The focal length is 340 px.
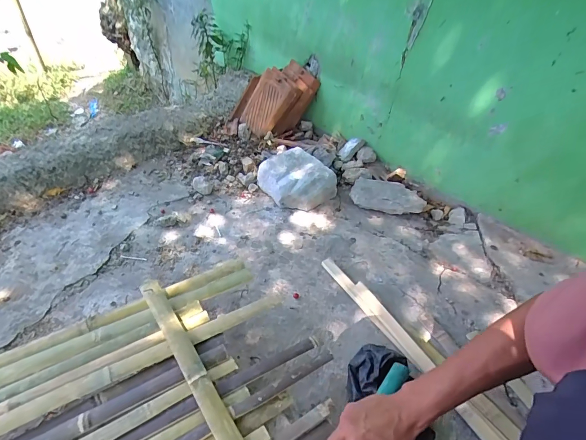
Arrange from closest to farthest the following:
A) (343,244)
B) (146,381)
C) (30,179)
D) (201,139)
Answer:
(146,381) < (343,244) < (30,179) < (201,139)

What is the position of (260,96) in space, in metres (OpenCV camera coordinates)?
(-0.139, -0.530, 1.460)

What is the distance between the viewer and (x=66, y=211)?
3.641 ft

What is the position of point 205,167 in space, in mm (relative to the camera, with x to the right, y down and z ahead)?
(-343, -206, 1338)

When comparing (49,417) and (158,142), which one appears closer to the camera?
(49,417)

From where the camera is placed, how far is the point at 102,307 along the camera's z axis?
0.835 meters

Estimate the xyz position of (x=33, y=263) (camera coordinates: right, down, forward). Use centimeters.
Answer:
(-71.4, 12.0, 93.3)

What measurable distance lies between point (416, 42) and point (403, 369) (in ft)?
3.053

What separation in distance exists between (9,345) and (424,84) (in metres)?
1.280

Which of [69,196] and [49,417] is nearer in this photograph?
[49,417]

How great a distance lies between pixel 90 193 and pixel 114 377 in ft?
2.679

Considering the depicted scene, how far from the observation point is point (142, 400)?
56.5 centimetres

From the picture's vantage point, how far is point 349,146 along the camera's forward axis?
4.415 ft

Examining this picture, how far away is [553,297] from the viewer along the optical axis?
404 mm

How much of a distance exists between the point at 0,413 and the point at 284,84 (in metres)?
1.326

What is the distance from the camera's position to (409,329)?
787mm

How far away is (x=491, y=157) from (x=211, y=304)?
900 mm

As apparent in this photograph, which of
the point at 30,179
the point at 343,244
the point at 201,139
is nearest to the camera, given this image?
the point at 343,244

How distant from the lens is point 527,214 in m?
1.007

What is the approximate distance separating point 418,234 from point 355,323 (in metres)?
0.420

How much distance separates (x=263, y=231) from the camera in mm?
1081

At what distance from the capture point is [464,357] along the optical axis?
46.6 centimetres

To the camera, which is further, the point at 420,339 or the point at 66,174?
the point at 66,174
